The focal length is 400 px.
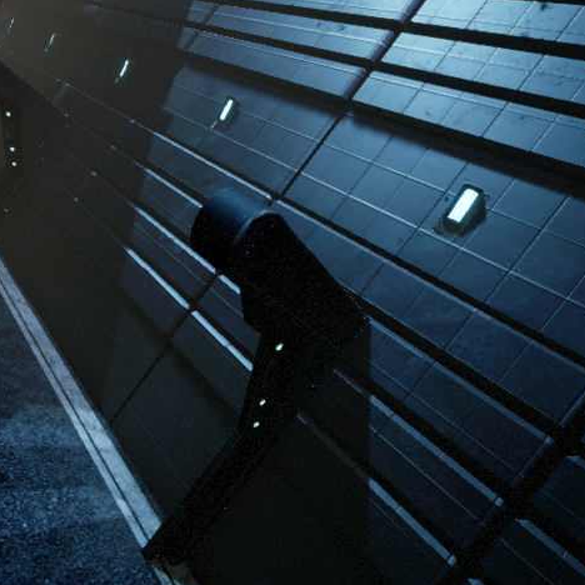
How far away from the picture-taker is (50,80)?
1446cm

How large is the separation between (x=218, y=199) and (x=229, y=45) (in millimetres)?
8910

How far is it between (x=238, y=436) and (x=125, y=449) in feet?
11.2

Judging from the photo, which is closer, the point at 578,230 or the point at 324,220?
the point at 578,230

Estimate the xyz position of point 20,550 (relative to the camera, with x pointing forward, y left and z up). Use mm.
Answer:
(4525, 3315, -3145)

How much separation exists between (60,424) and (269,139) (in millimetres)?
7267

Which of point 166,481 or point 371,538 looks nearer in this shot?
point 371,538

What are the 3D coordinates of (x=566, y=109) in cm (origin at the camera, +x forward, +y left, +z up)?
(646, -406, 274)

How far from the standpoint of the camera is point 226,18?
429 inches

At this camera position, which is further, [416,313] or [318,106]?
[318,106]

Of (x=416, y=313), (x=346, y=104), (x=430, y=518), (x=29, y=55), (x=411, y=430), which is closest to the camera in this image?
(x=430, y=518)

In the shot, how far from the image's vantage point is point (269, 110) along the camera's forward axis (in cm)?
929

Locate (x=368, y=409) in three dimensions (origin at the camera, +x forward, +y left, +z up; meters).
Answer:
(6.00, -1.08, -1.72)

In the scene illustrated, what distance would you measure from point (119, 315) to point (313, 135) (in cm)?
592

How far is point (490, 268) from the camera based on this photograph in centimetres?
623

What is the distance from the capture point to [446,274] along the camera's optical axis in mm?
6444

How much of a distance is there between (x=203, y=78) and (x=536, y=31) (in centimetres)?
761

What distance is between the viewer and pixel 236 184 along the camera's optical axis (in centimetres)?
862

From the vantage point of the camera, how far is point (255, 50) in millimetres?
9898

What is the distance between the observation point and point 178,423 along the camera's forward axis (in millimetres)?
7433

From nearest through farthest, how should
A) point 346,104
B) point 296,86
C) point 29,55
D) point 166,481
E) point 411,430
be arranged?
point 411,430 → point 166,481 → point 346,104 → point 296,86 → point 29,55

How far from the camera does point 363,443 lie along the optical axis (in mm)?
5864

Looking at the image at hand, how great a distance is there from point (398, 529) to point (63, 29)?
2094 centimetres
